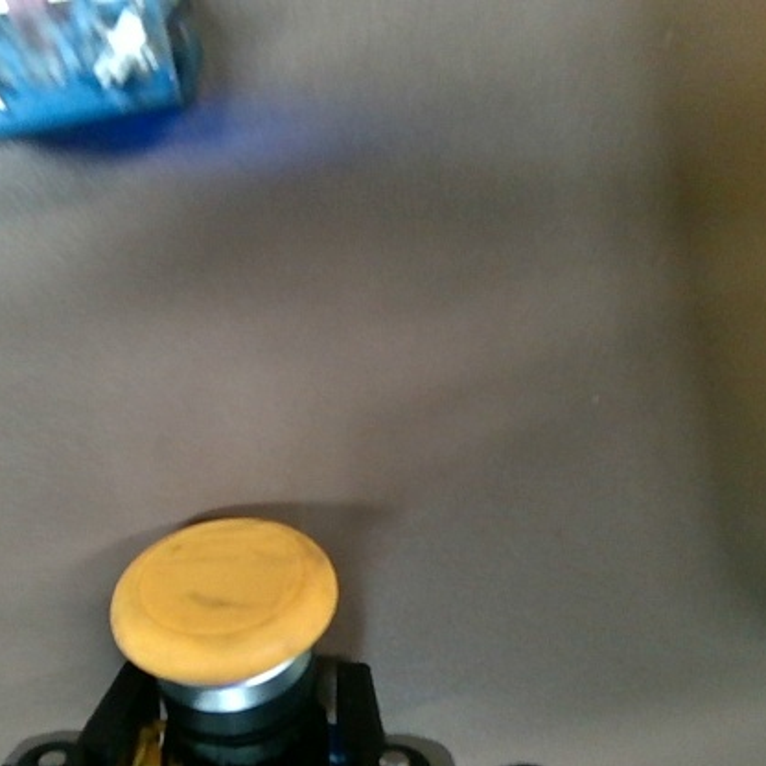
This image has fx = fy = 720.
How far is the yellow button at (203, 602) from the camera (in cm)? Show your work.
Actual span ≈ 4.1 cm
Opposite edges: (113, 602), (336, 602)
Span in the image = 336 - 113 = 223 px
Depth = focal length · actual span / span in the image = 720 · 4.1 / 223 = 13.2 cm
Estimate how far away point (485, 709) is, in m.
0.16
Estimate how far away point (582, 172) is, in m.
0.12
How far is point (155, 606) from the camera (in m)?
0.13
